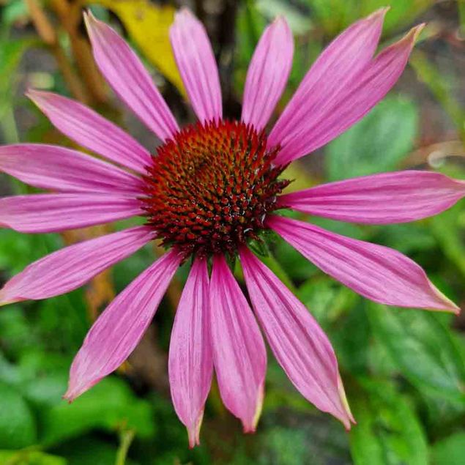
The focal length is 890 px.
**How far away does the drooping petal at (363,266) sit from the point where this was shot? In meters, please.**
I'd say 0.177 meters.

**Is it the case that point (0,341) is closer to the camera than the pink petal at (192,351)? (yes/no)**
no

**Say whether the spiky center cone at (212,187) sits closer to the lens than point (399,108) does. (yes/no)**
yes

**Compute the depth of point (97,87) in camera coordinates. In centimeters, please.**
Somewhere near 28.4 centimeters.

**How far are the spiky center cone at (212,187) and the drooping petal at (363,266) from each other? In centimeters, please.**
Best guess: 4.3 centimeters.

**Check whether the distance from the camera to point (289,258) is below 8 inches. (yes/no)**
no

